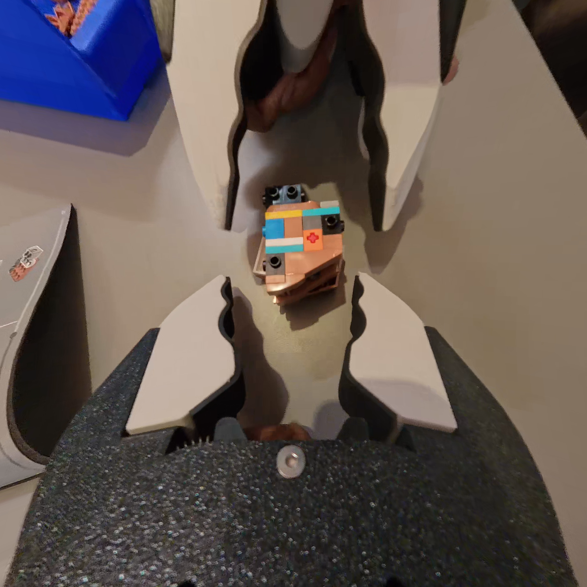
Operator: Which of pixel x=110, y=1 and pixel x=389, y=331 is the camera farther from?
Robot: Pixel x=110, y=1 is the farther one.
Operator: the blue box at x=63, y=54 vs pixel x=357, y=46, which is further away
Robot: It would be the blue box at x=63, y=54.
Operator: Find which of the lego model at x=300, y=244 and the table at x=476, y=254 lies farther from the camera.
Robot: The table is more distant.
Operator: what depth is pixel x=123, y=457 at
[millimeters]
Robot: Roughly 54 mm.
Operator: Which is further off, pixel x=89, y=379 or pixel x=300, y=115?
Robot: Pixel x=300, y=115, by depth.
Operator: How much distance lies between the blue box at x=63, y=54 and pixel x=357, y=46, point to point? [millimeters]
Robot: approx 168 mm
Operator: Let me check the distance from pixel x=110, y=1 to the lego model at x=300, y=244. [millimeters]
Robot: 197 mm
